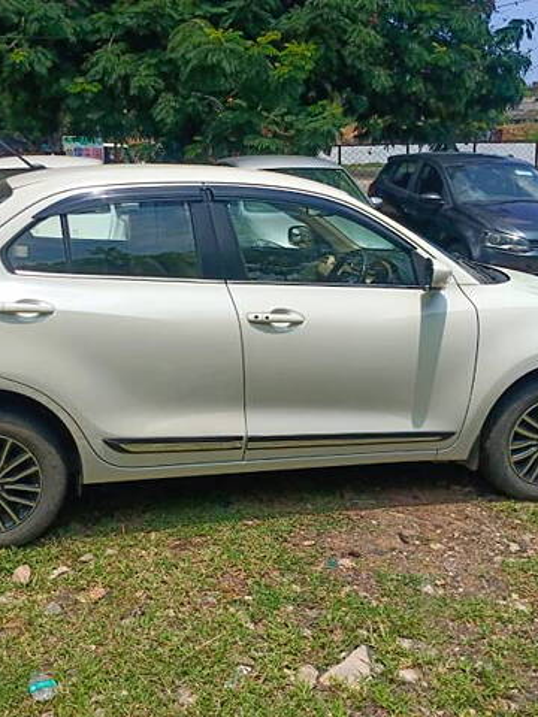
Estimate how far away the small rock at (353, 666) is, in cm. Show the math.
Opposite edges: (322, 685), (370, 649)
Real span ~ 20.8 cm
Apparent span = sqrt((370 - 322)**2 + (685 - 649)**2) = 60 px
Focal length ~ 780 px
Distance = focal length * real span / apparent span = 780 * 20.8 / 60 = 270.4 cm
